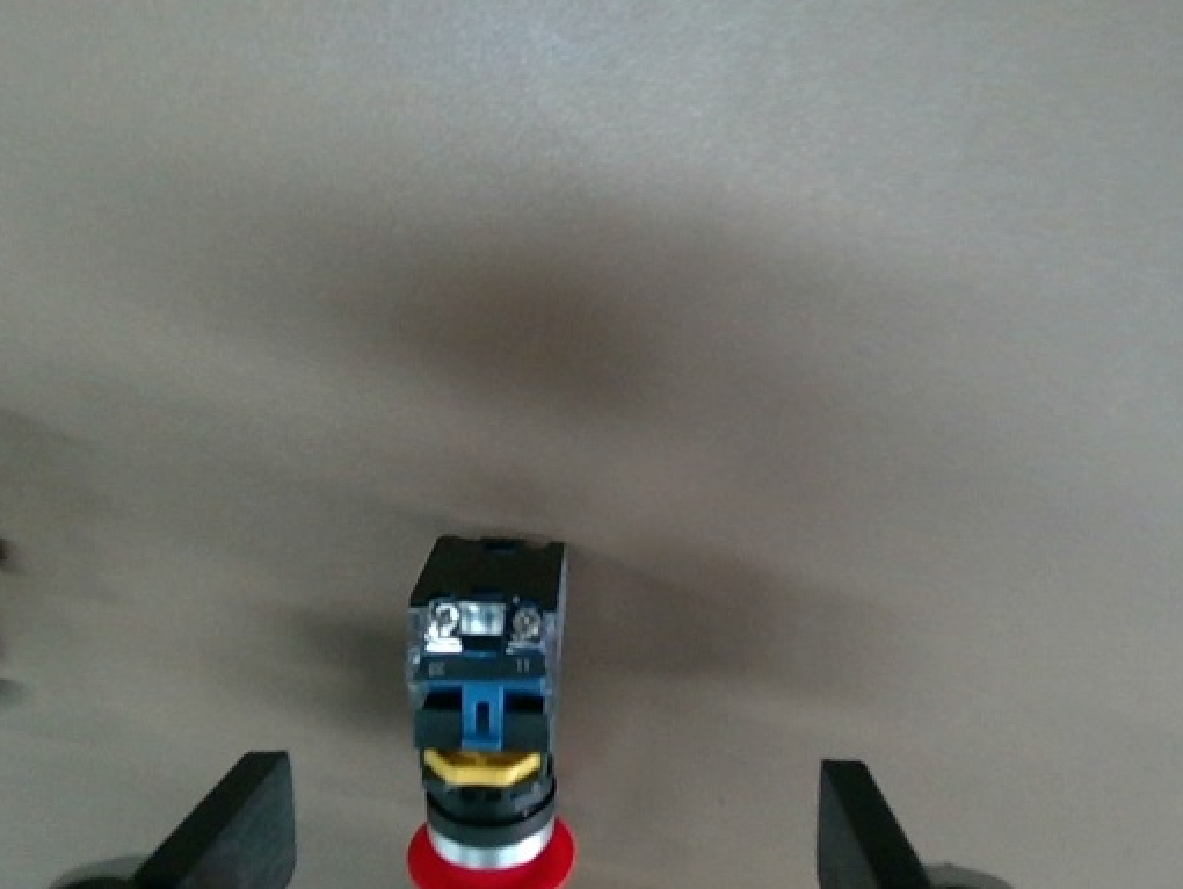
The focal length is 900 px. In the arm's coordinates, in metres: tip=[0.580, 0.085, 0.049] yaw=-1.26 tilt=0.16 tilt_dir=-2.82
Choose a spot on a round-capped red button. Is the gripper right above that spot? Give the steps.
Round-capped red button: pixel (488, 748)
Spot straight below the gripper: (572, 671)
Error right in the image ≈ -0.016 m
Error up in the image ≈ -0.004 m
Image right, in the arm's axes = (cos(yaw), sin(yaw)) = (cos(-1.26), sin(-1.26)) = (0.306, -0.952)
Image up, in the arm's axes = (-sin(yaw), cos(yaw)) = (0.952, 0.306)
Move = error right × image right + error up × image up = -0.016 × (0.306, -0.952) + (-0.004) × (0.952, 0.306) = (-0.009, 0.014) m
New position = tip + move = (0.580, 0.085) + (-0.009, 0.014) = (0.571, 0.099) m
Distance to move = √((-0.009)² + 0.014²) = 0.017 m
Lined up (within 0.02 m)? 0.017 < 0.02, so yes
